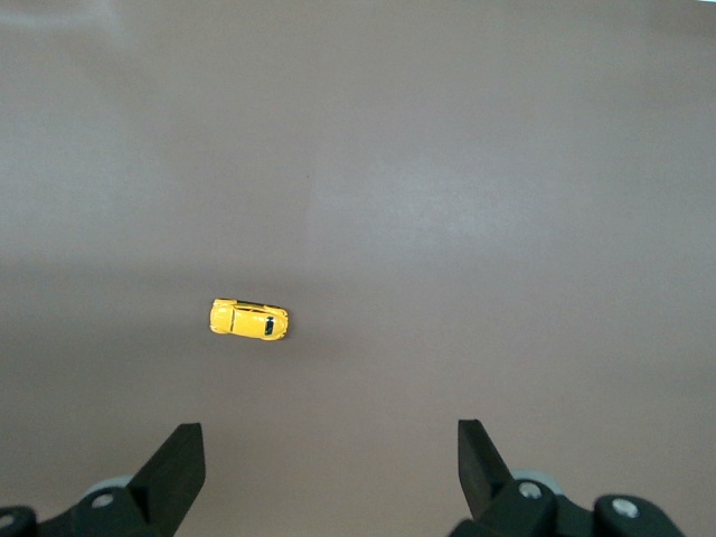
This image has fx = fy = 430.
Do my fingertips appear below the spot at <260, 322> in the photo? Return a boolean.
true
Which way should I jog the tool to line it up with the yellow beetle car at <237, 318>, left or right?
left
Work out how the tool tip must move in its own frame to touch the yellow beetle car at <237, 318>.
14.7 cm left, 5.0 cm down, 40.2 cm forward
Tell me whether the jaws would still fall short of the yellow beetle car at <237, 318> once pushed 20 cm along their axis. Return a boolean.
true
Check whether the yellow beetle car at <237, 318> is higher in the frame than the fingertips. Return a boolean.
true
